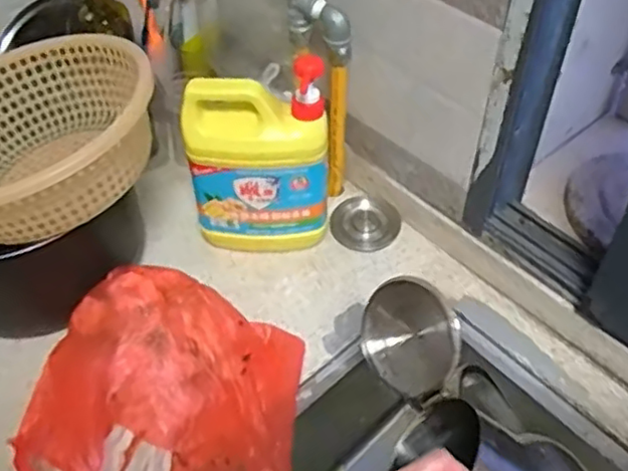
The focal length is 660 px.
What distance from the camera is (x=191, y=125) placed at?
652 millimetres

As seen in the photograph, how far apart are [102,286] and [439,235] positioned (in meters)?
0.37

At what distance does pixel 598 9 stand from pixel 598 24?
23 mm

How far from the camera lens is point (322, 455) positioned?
2.611 ft

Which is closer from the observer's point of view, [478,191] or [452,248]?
[478,191]

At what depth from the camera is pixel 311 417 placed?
0.82m

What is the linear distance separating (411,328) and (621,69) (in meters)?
0.56

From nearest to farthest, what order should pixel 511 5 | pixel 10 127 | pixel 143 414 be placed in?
pixel 511 5, pixel 143 414, pixel 10 127

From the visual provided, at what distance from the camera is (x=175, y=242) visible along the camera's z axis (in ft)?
2.59

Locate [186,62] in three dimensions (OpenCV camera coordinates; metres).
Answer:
(-0.163, -0.222, 0.835)

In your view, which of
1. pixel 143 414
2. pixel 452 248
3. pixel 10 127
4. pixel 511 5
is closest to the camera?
pixel 511 5

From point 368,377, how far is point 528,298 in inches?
8.51

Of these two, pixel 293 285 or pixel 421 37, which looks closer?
pixel 421 37

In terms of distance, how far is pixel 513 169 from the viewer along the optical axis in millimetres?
718

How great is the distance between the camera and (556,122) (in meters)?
0.84

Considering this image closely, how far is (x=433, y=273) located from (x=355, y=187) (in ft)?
0.54

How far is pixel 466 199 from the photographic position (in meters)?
0.72

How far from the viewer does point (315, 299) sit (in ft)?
2.46

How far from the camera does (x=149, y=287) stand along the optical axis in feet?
2.17

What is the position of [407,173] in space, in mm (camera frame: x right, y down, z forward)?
(115, -76, 796)

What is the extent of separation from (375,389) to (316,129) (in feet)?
1.09

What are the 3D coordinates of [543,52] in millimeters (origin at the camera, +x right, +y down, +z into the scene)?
(216, -171, 593)

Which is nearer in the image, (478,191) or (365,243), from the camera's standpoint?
(478,191)
